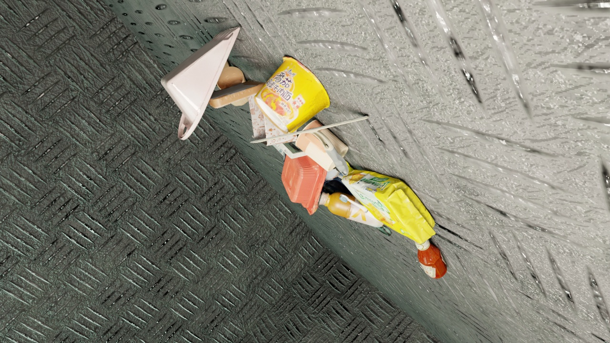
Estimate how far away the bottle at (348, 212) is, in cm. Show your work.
Opposite edges: (319, 201), (384, 224)
True size ≈ 19.3 cm
Size in pixels = √((384 − 319)² + (224 − 201)²) = 69 px
Focal length ≈ 440 px
Depth = focal length × true size ÷ size in pixels = 440 × 19.3 ÷ 69 = 123.1 cm
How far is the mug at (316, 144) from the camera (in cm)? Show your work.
Opposite edges: (307, 124), (344, 156)
True size ≈ 11.8 cm
Size in pixels = √((344 − 307)² + (156 − 124)²) = 49 px
Depth = focal length × true size ÷ size in pixels = 440 × 11.8 ÷ 49 = 106.0 cm
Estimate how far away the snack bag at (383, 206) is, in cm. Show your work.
Opposite edges: (350, 168), (424, 243)
True size ≈ 24.8 cm
Size in pixels = √((424 − 350)² + (243 − 168)²) = 105 px
Depth = focal length × true size ÷ size in pixels = 440 × 24.8 ÷ 105 = 103.9 cm
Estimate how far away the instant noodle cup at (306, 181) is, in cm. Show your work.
Opposite edges: (308, 156), (308, 213)
True size ≈ 15.8 cm
Size in pixels = 213 − 156 = 57 px
Depth = focal length × true size ÷ size in pixels = 440 × 15.8 ÷ 57 = 122.0 cm
